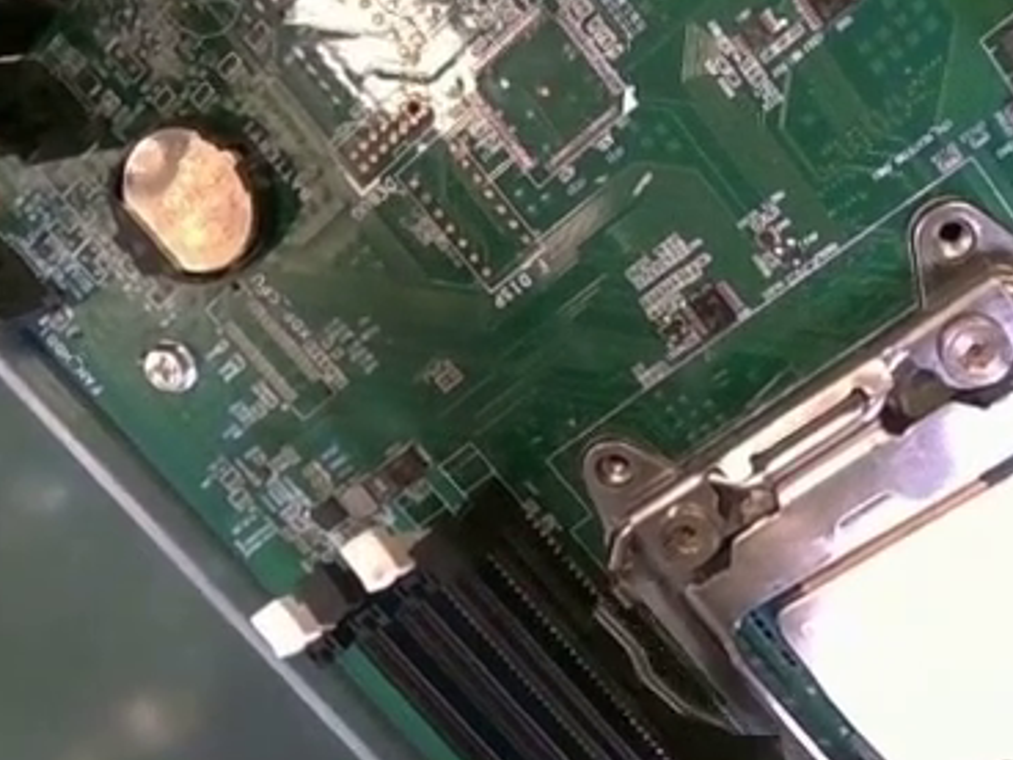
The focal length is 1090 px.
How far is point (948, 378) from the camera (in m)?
0.137
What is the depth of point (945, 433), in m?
0.137
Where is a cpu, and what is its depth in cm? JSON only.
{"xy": [970, 615], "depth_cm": 14.6}
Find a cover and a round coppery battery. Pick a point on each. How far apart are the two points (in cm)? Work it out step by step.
Cover: pixel (884, 488), depth ≈ 14.2 cm
Round coppery battery: pixel (196, 199), depth ≈ 14.7 cm
Difference in the image plane ≈ 10.0 cm
Depth difference = 14.7 - 14.2 = 0.5 cm
Distance = √(difference in the image plane² + depth difference²) = √(10.0² + 0.5²) = 10.0 cm
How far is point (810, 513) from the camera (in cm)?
14.6
